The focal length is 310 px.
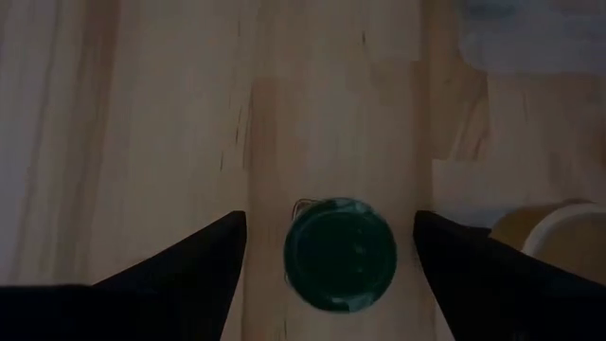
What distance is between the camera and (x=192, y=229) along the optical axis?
226mm

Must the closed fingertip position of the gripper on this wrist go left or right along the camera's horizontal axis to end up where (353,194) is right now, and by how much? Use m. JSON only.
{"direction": "right", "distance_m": 0.026}

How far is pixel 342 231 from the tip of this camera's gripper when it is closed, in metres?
0.01

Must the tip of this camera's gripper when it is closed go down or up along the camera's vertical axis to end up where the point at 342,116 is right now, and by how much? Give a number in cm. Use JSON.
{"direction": "up", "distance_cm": 6.2}

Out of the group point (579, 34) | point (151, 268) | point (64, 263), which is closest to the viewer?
point (151, 268)

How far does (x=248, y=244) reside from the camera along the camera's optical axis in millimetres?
224

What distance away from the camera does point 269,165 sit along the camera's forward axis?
0.23m

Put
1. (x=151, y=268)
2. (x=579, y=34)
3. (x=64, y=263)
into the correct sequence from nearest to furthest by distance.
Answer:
(x=151, y=268) < (x=64, y=263) < (x=579, y=34)

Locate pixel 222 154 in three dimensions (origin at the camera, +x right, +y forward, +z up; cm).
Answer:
(-6.3, 23.3, 1.4)

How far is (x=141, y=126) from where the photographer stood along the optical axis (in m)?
0.23

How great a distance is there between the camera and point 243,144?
234 mm

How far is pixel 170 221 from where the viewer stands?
22.6 cm

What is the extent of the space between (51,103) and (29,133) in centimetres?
2.8

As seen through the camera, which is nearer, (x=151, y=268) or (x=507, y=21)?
(x=151, y=268)

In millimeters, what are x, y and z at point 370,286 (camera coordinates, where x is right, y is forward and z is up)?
(25, 117, -43)

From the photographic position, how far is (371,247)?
0.12 m

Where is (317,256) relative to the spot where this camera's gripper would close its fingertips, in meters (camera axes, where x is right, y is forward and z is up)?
(-0.005, 0.009, -0.013)

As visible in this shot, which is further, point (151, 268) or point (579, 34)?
point (579, 34)

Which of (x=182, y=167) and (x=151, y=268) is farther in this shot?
(x=182, y=167)

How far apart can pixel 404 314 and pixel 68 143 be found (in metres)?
0.28

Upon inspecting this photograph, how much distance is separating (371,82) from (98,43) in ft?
0.72

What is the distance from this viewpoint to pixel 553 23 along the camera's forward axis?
0.811 ft

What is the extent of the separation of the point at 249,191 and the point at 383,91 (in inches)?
5.10

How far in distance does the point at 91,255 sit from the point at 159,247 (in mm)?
51

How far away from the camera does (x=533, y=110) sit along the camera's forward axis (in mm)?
238

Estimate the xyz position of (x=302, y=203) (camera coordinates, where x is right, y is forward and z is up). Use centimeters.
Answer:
(-0.2, 22.8, -2.2)

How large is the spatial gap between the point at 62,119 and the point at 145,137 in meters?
0.07
